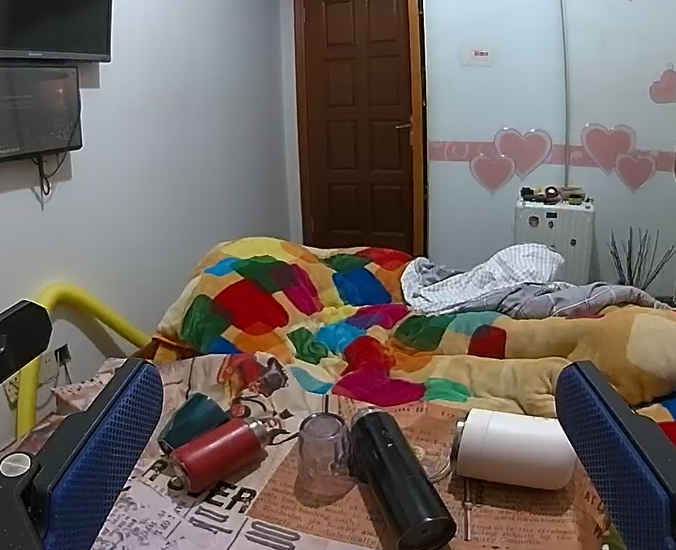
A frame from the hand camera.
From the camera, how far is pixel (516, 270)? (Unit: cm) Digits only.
112.9
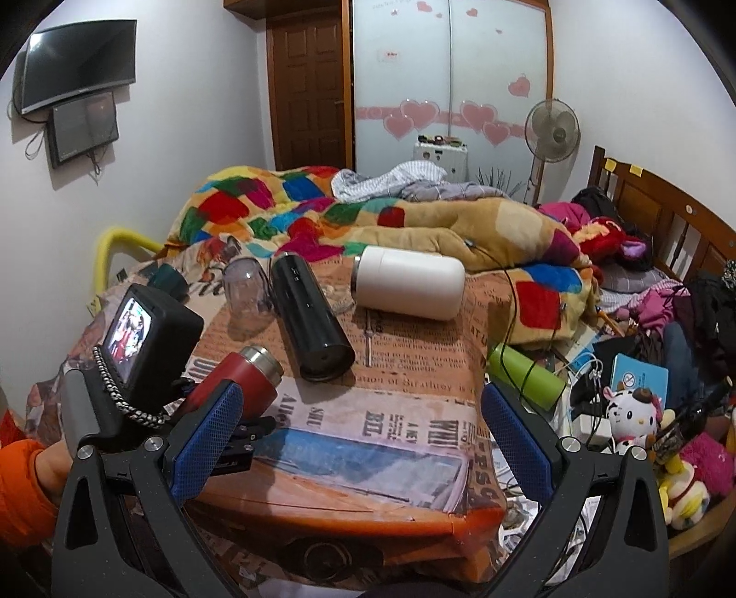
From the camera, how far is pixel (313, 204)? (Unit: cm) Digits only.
90.1
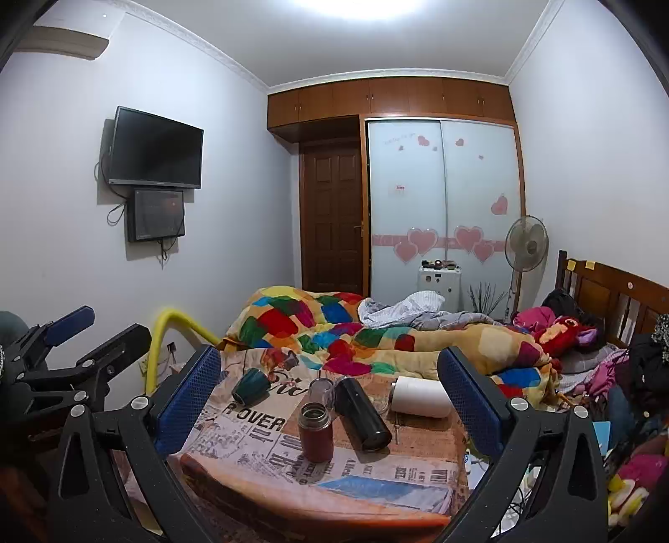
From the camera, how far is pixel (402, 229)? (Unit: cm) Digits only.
227.5
